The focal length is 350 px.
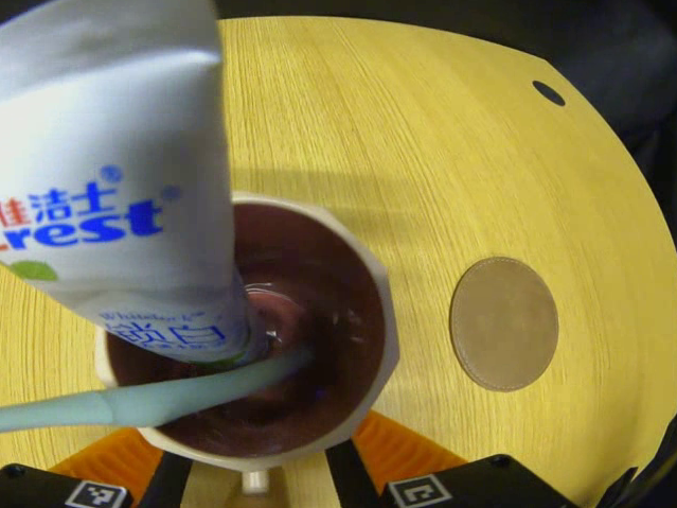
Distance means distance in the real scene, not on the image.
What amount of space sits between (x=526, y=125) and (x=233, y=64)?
0.302 m

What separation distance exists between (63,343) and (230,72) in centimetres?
27.9

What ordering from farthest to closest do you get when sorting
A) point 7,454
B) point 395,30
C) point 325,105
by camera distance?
point 395,30 → point 325,105 → point 7,454

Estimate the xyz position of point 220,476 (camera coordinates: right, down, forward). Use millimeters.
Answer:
(-55, 137, 137)

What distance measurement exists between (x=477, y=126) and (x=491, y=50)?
0.247m

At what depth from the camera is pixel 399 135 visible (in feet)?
0.818

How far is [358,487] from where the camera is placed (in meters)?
0.076

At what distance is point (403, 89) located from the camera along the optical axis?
277 millimetres

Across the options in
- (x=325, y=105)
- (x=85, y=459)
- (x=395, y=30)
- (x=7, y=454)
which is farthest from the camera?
(x=395, y=30)

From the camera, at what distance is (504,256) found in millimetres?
225

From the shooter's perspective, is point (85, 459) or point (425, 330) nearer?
point (85, 459)

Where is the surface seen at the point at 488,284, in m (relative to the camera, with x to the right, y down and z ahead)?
(0.103, 0.022, 0.212)

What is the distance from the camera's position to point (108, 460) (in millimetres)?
68

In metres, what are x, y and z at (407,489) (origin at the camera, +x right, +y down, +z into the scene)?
(0.023, 0.068, 0.067)

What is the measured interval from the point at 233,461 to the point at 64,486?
0.049 m

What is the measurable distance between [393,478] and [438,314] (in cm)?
13.1

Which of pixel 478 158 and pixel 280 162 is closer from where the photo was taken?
pixel 280 162

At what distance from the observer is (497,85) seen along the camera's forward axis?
0.323m

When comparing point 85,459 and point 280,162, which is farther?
point 280,162

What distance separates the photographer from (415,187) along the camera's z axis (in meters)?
0.231

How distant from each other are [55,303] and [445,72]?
1.381 ft

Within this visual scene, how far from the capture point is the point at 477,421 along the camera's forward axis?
0.178 m

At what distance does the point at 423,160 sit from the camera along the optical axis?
24.3 cm
